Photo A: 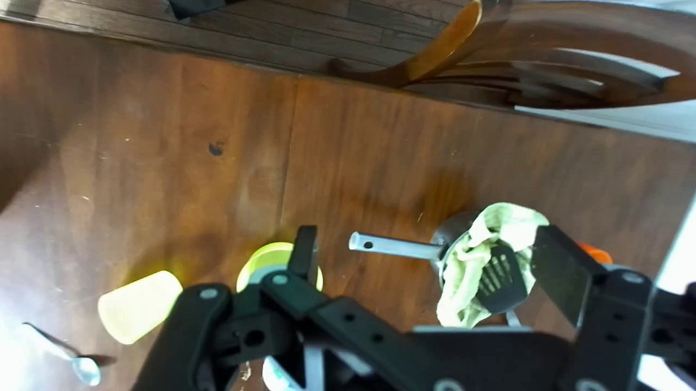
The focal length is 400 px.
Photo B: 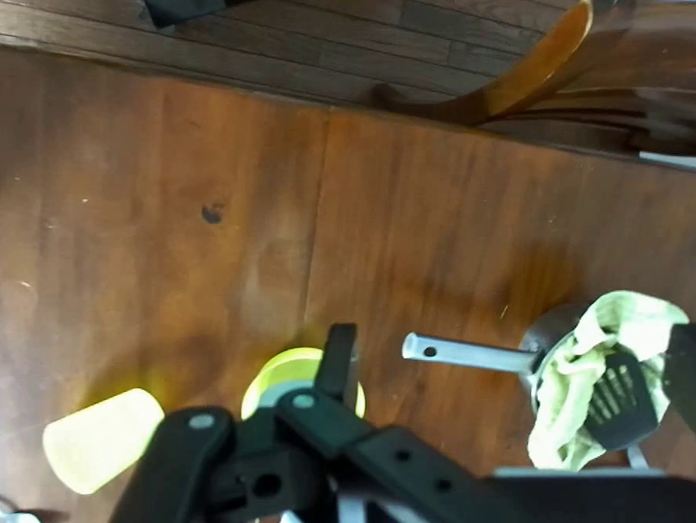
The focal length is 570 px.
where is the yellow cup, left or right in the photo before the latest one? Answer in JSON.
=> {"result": "left"}
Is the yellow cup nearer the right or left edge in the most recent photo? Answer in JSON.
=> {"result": "left"}
